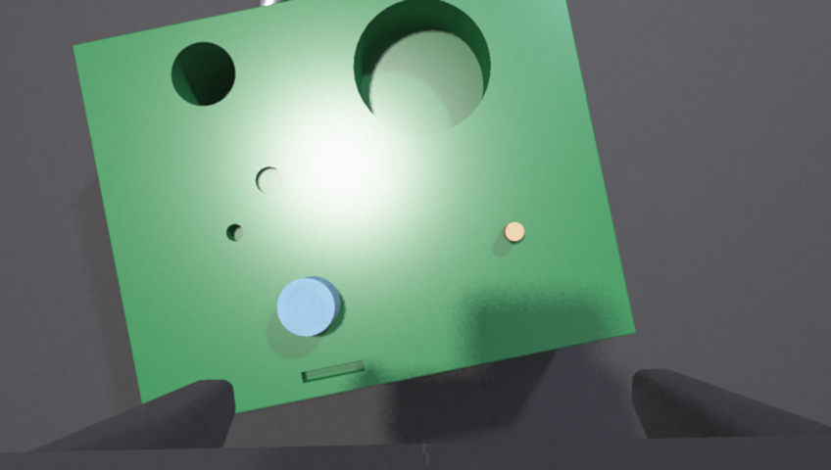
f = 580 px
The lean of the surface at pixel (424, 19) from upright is 0°.
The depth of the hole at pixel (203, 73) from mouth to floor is 2 in.
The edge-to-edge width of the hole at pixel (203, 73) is 1 in.
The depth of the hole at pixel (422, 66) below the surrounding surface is 1 in.
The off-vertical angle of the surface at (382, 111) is 90°.
